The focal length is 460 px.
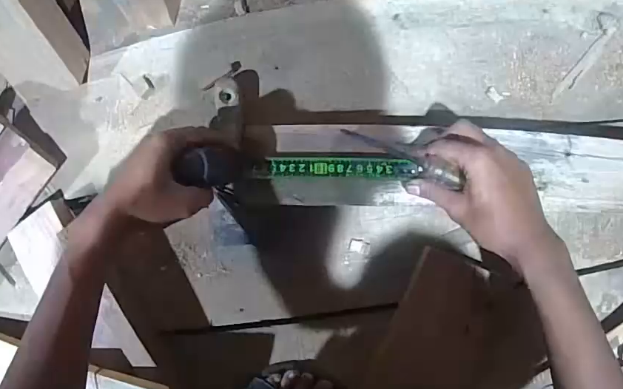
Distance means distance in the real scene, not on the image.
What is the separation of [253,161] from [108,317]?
0.246 meters

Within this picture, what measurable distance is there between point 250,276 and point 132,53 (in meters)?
0.317

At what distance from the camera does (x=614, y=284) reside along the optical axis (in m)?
0.510

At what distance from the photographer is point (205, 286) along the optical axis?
21.05 inches

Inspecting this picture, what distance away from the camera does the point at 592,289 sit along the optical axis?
0.512m

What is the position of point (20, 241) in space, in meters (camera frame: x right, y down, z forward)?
(-0.369, 0.053, 0.493)

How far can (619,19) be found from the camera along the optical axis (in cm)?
47.8

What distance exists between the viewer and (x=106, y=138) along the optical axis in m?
0.533

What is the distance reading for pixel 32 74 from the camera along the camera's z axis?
0.459 meters

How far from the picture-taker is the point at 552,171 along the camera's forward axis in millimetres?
443

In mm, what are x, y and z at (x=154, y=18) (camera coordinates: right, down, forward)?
(-183, -214, 494)

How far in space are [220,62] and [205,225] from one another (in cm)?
19.6

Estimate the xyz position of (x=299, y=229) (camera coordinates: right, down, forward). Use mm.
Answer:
(-14, 41, 534)

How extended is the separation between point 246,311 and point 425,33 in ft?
1.304

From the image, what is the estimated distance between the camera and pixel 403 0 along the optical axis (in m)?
0.504

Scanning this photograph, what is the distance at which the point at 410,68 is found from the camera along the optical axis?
511 mm
